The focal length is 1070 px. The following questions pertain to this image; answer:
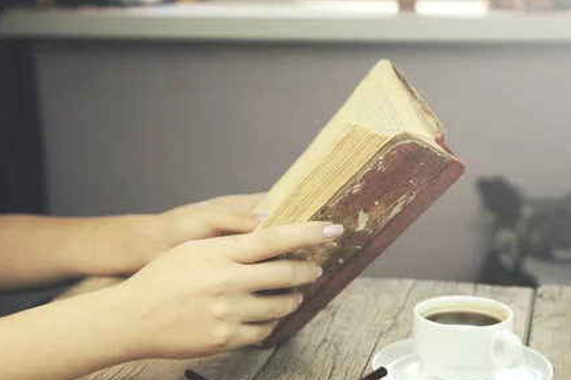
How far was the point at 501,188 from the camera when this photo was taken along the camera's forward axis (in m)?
2.17

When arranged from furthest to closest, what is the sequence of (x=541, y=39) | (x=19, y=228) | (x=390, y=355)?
(x=541, y=39)
(x=19, y=228)
(x=390, y=355)

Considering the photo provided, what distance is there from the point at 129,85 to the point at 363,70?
527 millimetres

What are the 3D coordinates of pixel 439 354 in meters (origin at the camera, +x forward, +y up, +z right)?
(0.89, -0.14, 0.13)

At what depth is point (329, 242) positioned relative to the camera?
2.98ft

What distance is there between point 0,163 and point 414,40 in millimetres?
944

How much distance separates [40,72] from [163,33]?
1.19 feet

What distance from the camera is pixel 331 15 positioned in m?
2.13

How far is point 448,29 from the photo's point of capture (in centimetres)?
208

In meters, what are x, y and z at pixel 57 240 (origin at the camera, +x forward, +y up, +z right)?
(1.24, -0.06, -0.26)

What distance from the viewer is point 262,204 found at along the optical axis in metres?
1.13

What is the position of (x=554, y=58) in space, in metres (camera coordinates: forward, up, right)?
(2.11, 0.26, 0.54)

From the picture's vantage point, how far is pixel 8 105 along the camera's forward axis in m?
2.33

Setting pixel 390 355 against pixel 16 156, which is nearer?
pixel 390 355

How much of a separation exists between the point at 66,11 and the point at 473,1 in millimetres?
885

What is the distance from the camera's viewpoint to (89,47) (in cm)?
237

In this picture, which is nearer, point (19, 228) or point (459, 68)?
point (19, 228)

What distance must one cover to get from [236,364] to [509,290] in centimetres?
39

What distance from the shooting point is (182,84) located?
233cm

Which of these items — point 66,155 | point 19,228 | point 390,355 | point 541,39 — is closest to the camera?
point 390,355

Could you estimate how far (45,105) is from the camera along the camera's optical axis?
95.4 inches

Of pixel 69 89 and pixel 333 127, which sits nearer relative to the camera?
pixel 333 127

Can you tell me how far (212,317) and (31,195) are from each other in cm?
160
